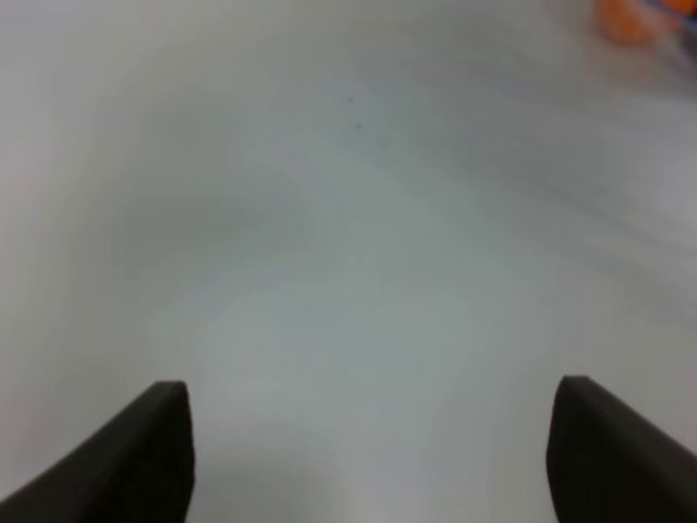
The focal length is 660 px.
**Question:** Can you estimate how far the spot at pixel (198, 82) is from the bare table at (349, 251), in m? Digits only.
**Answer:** 0.181

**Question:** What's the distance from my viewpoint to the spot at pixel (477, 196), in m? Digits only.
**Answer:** 0.471

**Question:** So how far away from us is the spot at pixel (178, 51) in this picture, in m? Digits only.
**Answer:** 0.514

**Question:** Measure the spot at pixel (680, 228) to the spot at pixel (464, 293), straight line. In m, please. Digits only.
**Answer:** 0.168

